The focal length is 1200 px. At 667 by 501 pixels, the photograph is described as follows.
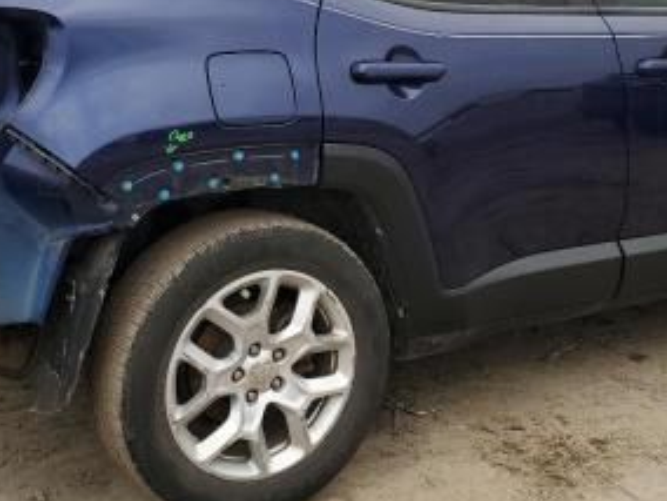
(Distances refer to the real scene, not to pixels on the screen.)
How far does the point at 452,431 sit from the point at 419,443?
0.45 feet

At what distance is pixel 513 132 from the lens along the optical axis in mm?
3336

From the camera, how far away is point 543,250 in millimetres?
3521

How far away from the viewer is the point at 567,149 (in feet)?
11.3

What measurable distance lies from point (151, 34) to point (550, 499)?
1655 mm

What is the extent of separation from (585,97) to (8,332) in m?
1.72

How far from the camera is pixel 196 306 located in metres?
2.93

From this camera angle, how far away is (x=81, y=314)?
286 centimetres

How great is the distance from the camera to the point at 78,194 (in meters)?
2.75

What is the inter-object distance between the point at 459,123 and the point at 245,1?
0.69m

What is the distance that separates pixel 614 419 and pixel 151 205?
177 centimetres

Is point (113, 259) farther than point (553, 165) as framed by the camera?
No

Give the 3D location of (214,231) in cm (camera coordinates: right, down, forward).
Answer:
(-29, -5, 296)

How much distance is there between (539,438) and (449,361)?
26.0 inches

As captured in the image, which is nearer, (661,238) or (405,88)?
(405,88)

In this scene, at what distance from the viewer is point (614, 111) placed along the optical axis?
3519mm

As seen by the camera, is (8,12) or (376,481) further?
(376,481)

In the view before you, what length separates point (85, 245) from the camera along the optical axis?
2.87 m

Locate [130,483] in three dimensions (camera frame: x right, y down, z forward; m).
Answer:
(-0.54, 0.62, 3.30)

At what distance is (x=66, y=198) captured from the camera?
2.75 m

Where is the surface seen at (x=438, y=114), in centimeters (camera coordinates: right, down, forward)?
(28, -36, 319)
